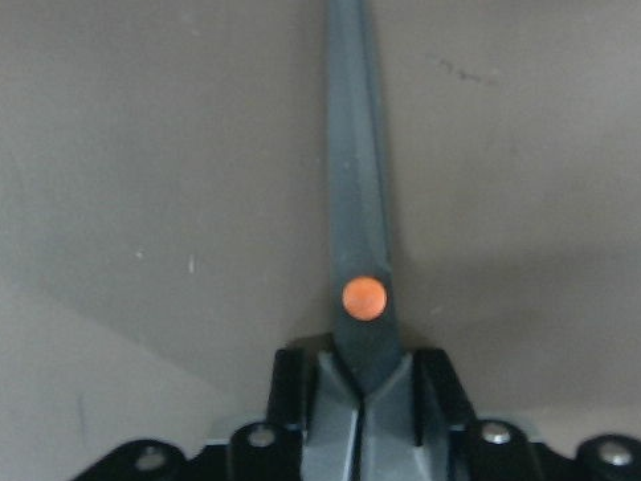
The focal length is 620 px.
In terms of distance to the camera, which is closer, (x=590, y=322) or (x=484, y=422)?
(x=484, y=422)

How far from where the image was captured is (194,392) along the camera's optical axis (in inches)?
6.51

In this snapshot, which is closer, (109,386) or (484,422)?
(484,422)

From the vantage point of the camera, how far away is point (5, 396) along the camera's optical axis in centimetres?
16.8

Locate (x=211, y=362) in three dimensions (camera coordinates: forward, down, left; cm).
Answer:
(16.3, 3.2, 2.8)

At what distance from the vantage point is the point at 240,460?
10.3 centimetres

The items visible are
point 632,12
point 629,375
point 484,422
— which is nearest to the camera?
point 484,422

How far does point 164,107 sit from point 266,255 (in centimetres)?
4.4

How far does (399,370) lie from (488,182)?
0.050 m

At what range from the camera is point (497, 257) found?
6.04 inches

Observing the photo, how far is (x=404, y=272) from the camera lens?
0.510 feet

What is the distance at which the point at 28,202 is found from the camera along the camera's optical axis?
154mm

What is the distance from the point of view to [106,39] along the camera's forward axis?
0.144m

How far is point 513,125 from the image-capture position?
14.5cm

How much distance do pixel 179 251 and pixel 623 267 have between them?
0.361 ft

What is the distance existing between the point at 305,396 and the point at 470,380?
0.051 meters

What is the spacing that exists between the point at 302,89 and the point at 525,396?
0.317 feet

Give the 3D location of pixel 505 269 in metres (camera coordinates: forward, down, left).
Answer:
(0.154, 0.007, -0.046)

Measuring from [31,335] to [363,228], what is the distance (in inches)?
3.61

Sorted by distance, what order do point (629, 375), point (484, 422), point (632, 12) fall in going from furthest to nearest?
point (629, 375) → point (632, 12) → point (484, 422)

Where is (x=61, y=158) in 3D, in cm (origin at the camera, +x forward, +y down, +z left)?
(15.1, -2.0, 6.4)

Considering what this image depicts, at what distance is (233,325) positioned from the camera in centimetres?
16.0
